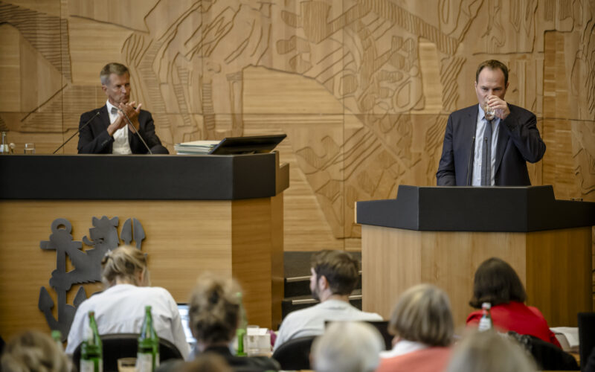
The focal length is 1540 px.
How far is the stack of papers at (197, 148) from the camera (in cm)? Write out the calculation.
Edge pixels: (174, 145), (217, 145)
Physical size parallel to the image plane ≈ 26.0 cm
Size in pixels = 217 - 174 = 43 px
Distance from the camera = focal length × physical size / size in pixels = 1540 × 26.0 / 43 = 931.2 cm
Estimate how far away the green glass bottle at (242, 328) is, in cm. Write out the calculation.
Edge pixels: (241, 293), (239, 355)
Physical size parallel to the image plane ≈ 25.8 cm
Size in pixels = √((241 - 239)² + (355 - 293)²) = 62 px
Distance from the camera = focal length × physical size / size in pixels = 1540 × 25.8 / 62 = 640.8 cm
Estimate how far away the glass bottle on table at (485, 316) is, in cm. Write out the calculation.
Edge pixels: (485, 302), (485, 330)
Physical size parallel to the image plane ≈ 10.9 cm
Size in pixels = 330 - 302 = 28 px
Distance from the camera = focal length × physical size / size in pixels = 1540 × 10.9 / 28 = 599.5 cm
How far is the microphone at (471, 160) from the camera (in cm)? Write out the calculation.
Edge pixels: (472, 136), (469, 185)
Physical size parallel to the image plane ≈ 29.4 cm
Size in pixels = √((472 - 469)² + (185 - 136)²) = 49 px
Distance from the camera = focal length × physical size / size in pixels = 1540 × 29.4 / 49 = 924.0 cm
